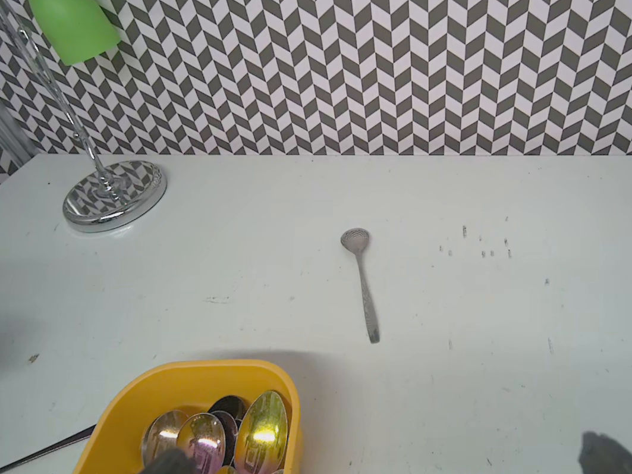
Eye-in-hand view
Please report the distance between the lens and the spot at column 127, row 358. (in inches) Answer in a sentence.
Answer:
The spot at column 127, row 358 lies at roughly 17.8 inches from the camera.
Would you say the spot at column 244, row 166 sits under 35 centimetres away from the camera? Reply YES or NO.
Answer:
NO
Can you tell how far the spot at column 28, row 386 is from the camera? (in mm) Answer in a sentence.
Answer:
The distance from the camera to the spot at column 28, row 386 is 450 millimetres.
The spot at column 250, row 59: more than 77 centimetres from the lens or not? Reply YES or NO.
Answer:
NO
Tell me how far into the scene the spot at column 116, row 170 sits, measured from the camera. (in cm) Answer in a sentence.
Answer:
The spot at column 116, row 170 is at a depth of 70.2 centimetres.
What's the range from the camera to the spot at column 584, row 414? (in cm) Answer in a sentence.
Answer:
Relative to the camera, the spot at column 584, row 414 sits at a depth of 33.0 centimetres.
